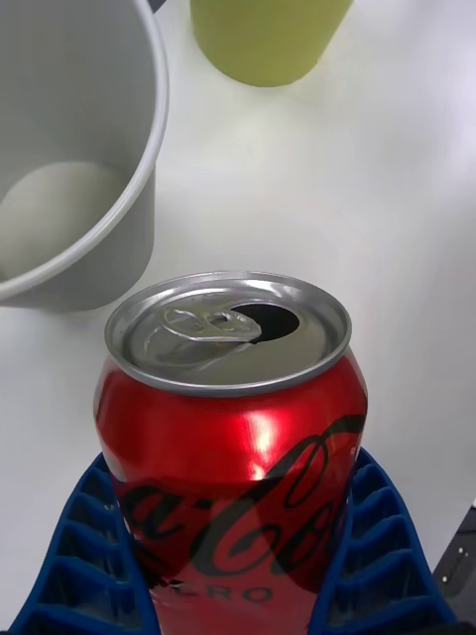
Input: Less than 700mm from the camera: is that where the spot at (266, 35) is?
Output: yes
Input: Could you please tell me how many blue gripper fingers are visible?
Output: Two blue fingers.
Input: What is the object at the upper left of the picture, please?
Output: It is a light gray, open-topped container that looks like a bin or bucket.
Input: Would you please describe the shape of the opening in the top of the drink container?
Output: The opening is a rounded oval.
